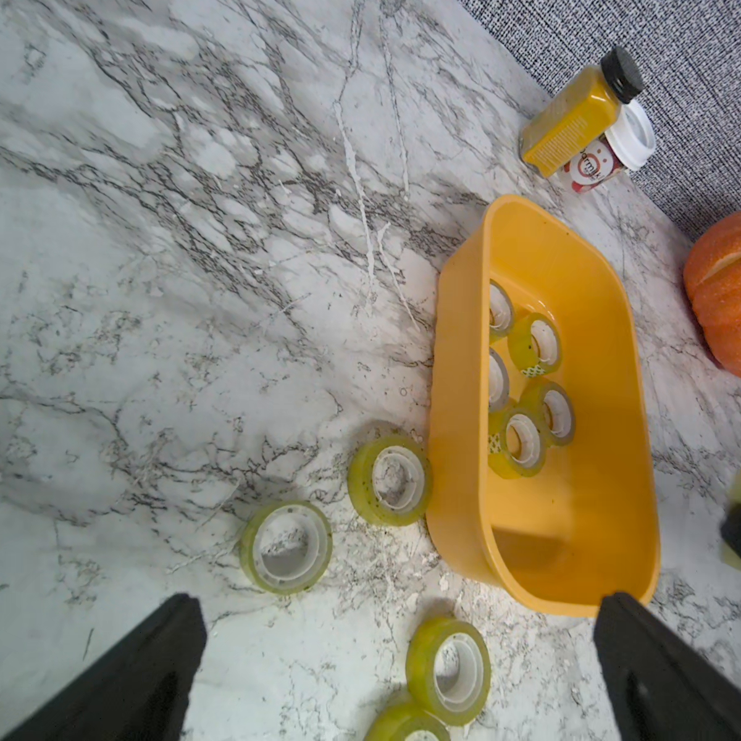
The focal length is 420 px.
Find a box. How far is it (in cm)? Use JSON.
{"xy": [577, 482], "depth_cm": 31.7}
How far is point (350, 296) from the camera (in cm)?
26.0
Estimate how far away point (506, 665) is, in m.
0.26
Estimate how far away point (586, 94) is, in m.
0.35
